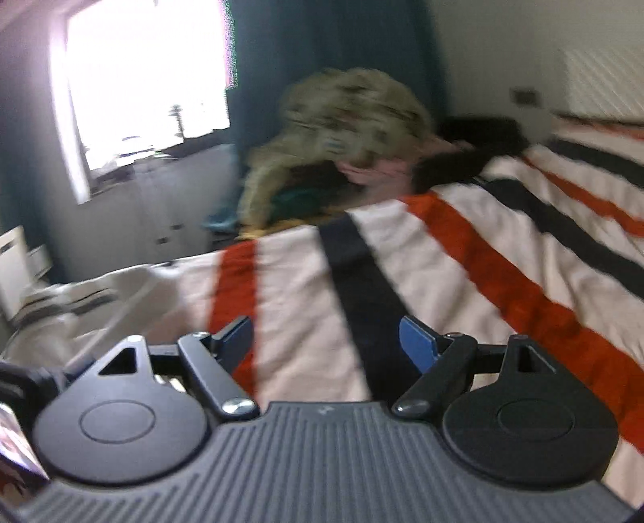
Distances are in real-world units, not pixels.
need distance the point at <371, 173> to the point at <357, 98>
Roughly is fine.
I'd say 0.4m.

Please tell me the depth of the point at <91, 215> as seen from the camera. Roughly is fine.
About 1.4m.

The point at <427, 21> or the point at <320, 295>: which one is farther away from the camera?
Looks like the point at <427, 21>.

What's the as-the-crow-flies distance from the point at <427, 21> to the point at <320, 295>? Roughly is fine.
Around 2.0m, point to point.

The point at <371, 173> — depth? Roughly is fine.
Maybe 1.2m.

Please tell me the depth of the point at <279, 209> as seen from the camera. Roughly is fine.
Somewhere near 1.2m.

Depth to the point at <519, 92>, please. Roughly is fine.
Depth: 1.1m.

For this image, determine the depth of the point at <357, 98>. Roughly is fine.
Approximately 1.2m.

